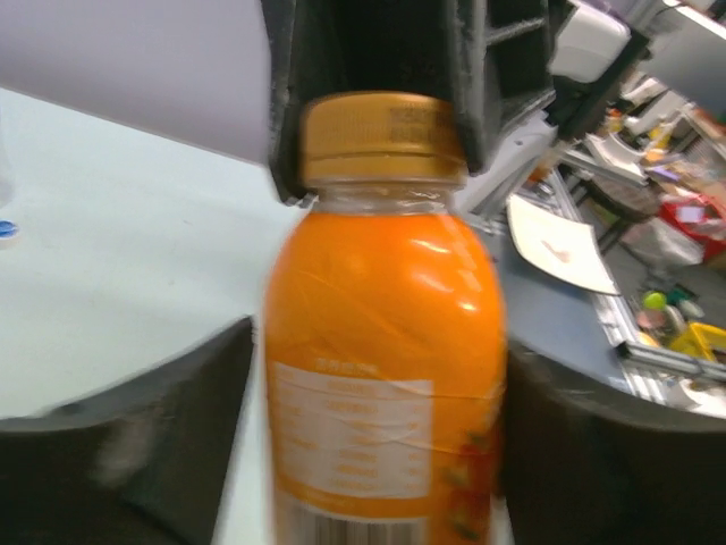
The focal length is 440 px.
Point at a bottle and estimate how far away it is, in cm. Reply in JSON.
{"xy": [387, 340], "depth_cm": 8.8}
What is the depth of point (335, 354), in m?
0.090
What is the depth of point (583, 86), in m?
0.446
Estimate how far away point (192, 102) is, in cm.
71.1
